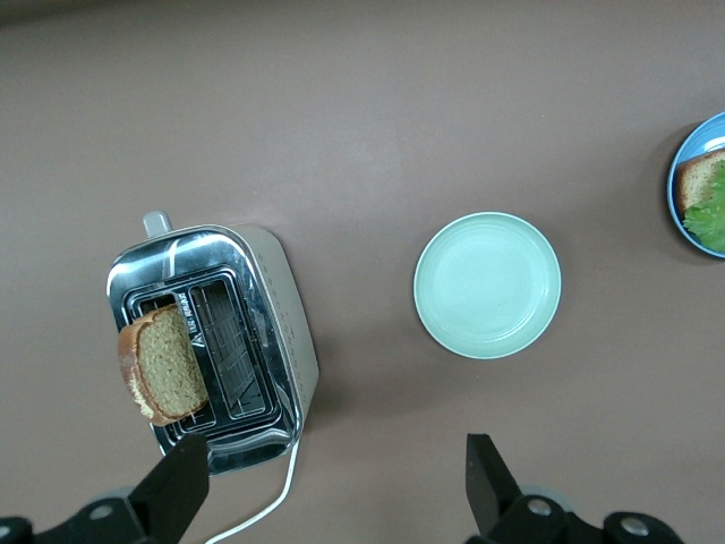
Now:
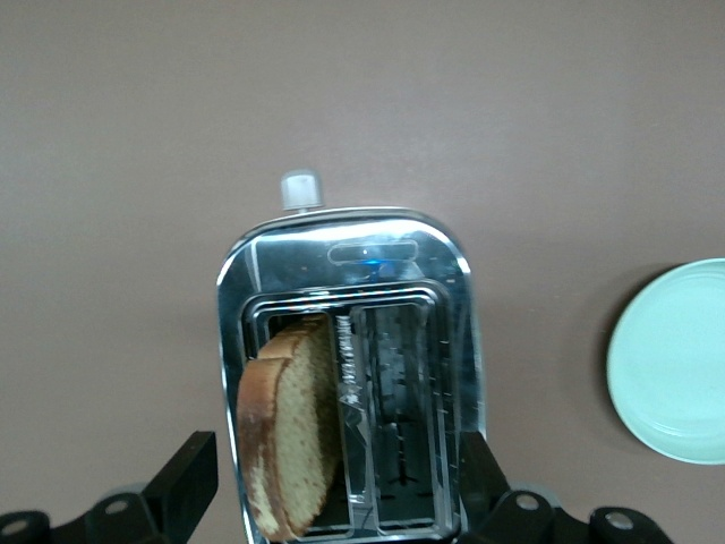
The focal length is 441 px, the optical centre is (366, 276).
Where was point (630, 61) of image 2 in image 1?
[389, 90]
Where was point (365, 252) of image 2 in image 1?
[184, 254]
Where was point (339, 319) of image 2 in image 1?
[179, 295]
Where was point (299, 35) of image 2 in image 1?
[161, 114]
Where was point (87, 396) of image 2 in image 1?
[63, 393]
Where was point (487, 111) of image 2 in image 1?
[300, 142]
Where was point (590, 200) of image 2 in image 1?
[384, 189]
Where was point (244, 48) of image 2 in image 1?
[124, 129]
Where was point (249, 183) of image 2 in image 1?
hidden
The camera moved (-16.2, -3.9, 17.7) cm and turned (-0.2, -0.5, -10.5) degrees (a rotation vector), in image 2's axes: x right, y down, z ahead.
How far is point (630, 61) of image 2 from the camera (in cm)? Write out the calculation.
Same point in image 1: (389, 90)
Lens distortion: small
With the camera's turn undone = (389, 90) rotated by (0.2, 0.5, 10.5) degrees = (427, 96)
Shift in x = 427 − 630 = -203 px
Pixels from centre = 427 − 366 = 61 px
Depth = (focal length × move right − pixels from centre × move ahead) ÷ shift = (441 × (-16.2) − 61 × 17.7) ÷ (-203) = (-7144.2 − 1079.7) ÷ (-203) = -8223.9 ÷ (-203) = 40.5 cm
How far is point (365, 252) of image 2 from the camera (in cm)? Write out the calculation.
Same point in image 1: (184, 254)
Lens distortion: small
With the camera's turn undone = (184, 254) rotated by (0.2, 0.5, 10.5) degrees = (196, 220)
Shift in x = 196 − 365 = -169 px
Pixels from centre = 196 − 366 = -170 px
Depth = (focal length × move right − pixels from centre × move ahead) ÷ shift = (441 × (-16.2) − (-170) × 17.7) ÷ (-169) = (-7144.2 − (-3009)) ÷ (-169) = -4135.2 ÷ (-169) = 24.5 cm
